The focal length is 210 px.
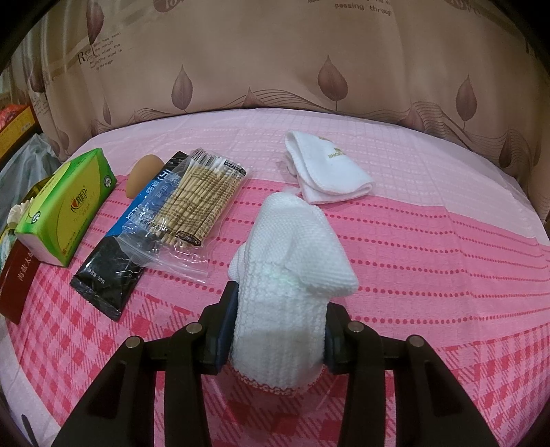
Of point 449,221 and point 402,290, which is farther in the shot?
point 449,221

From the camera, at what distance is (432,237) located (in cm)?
14.4

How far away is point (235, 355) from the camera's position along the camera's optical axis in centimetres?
7.3

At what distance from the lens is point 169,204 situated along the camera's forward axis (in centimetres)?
15.6

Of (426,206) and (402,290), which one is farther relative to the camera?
(426,206)

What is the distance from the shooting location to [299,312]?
76 millimetres

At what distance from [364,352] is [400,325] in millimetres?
65

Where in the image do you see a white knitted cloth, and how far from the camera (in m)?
(292,248), 0.085 m

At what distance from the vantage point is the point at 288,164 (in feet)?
0.664

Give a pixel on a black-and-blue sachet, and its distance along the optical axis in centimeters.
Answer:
(113,268), 12.2 centimeters

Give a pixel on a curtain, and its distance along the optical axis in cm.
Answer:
(275, 69), 27.0 cm

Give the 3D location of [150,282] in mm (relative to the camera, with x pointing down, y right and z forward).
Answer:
(36, -89, 132)

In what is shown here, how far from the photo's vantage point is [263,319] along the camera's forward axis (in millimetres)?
76

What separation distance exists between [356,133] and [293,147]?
0.142m

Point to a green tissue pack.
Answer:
[69,203]

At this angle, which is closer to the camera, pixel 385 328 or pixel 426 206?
pixel 385 328

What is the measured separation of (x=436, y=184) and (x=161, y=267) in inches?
11.35

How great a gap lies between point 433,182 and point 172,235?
271 millimetres

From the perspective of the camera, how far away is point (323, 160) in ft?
0.597

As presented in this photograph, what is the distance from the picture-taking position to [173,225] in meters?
0.145

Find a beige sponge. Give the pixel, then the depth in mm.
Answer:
(141, 172), 176 mm

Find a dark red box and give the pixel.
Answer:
[17,282]

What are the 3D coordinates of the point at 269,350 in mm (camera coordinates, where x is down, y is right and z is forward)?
(44, -2, 70)
